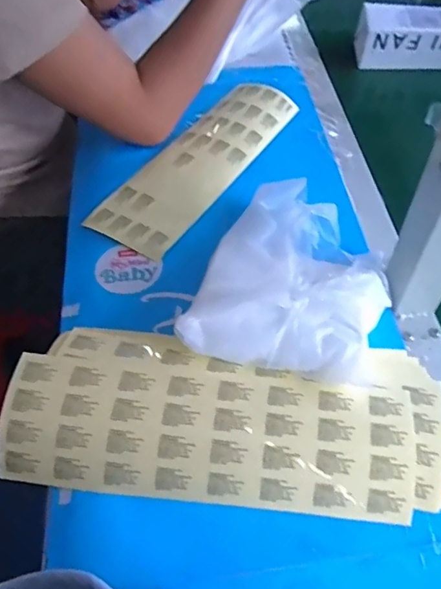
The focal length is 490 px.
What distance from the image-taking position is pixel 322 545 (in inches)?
12.67

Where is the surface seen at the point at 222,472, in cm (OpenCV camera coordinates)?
(0.1, 12.6, 34.1)

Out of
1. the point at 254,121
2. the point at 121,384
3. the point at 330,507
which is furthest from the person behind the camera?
the point at 254,121

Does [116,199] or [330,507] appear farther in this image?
[116,199]

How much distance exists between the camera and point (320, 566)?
31.6 centimetres

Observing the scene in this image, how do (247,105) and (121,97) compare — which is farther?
(247,105)

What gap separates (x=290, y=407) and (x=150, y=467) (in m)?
0.108

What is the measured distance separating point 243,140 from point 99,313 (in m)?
0.275

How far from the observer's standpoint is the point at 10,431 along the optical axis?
1.184 ft

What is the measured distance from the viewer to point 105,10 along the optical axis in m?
0.813

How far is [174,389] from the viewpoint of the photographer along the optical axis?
366mm

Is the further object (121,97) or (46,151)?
(46,151)

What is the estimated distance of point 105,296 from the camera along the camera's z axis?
0.462 metres

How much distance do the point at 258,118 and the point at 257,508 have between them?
45.4 cm

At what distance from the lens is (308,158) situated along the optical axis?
0.573m

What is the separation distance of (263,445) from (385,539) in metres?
0.103

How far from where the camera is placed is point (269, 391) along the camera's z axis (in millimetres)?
364

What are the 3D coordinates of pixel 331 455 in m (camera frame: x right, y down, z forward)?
(0.078, 0.113, 0.336)

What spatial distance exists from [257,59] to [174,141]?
21.7 centimetres

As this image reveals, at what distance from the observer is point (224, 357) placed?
0.379 m

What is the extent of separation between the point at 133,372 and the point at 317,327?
14.4 centimetres

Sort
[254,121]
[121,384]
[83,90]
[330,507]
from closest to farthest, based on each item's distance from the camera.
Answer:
[330,507], [121,384], [83,90], [254,121]

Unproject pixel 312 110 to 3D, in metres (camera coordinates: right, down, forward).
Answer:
(0.119, -0.236, 0.647)
